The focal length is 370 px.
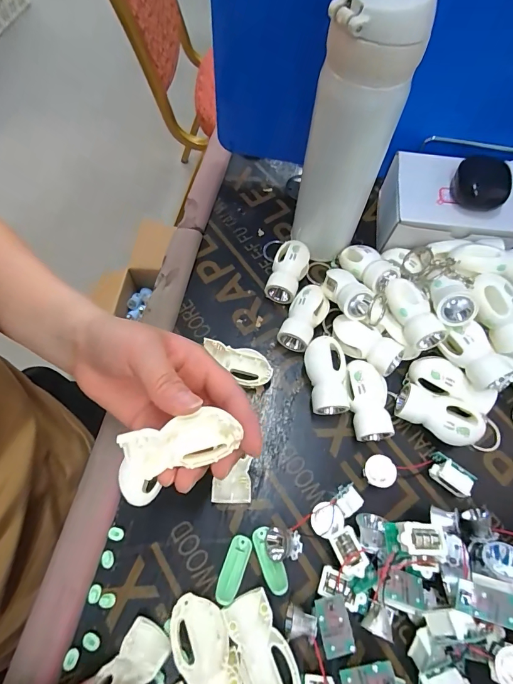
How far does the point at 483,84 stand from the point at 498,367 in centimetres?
25.4

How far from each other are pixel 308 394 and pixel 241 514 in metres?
0.112

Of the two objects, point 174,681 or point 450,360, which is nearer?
point 174,681

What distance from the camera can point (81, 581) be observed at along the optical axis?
0.865 ft

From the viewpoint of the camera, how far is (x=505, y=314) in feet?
0.977

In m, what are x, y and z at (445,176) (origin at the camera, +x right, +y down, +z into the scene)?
(0.186, -0.164, 0.359)

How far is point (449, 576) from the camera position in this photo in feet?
0.789

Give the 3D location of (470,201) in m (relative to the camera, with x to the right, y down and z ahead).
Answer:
(0.197, -0.130, 0.337)

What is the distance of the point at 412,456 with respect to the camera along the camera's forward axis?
12.23 inches

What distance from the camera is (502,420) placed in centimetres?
32.3

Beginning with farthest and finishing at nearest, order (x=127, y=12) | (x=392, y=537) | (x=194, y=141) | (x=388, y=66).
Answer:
1. (x=194, y=141)
2. (x=127, y=12)
3. (x=392, y=537)
4. (x=388, y=66)

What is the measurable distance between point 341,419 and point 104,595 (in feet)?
0.708

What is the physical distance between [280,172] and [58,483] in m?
0.424

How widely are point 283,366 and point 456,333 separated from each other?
0.146 meters

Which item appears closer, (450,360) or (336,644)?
(336,644)

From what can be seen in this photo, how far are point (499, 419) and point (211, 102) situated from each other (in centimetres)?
94.3

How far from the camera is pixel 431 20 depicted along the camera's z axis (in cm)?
21.4

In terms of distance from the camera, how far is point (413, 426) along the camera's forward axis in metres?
0.317

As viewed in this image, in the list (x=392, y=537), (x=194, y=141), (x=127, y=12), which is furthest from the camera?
(x=194, y=141)

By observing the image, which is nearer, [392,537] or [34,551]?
[392,537]

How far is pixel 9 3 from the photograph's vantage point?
5.770 feet

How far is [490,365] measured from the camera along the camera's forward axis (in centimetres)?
28.7

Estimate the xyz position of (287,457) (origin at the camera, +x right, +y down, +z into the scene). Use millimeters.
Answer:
(26, 94, 306)
